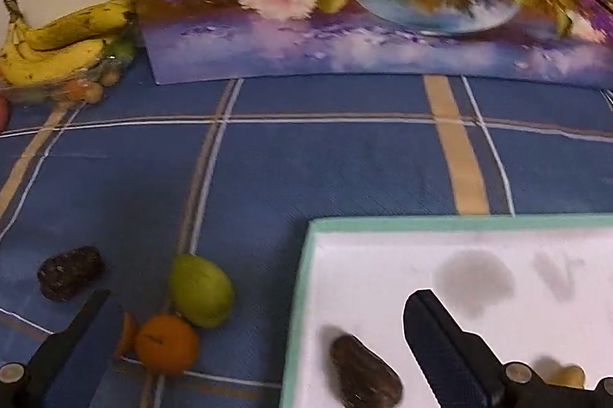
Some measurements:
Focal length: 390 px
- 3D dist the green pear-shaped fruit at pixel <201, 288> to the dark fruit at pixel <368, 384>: 11.1cm.
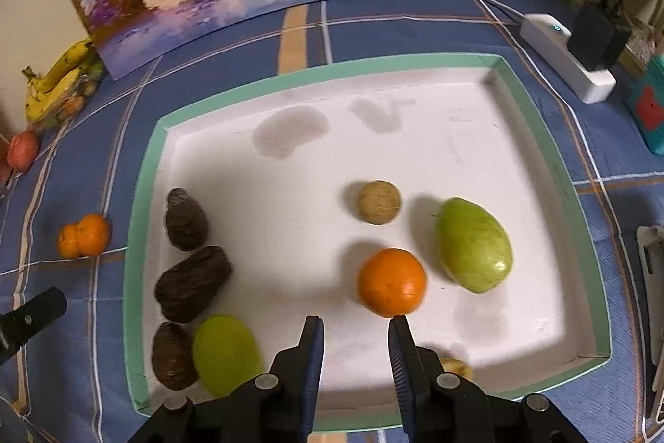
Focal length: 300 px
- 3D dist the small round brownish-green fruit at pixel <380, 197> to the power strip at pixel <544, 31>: 26.6cm.
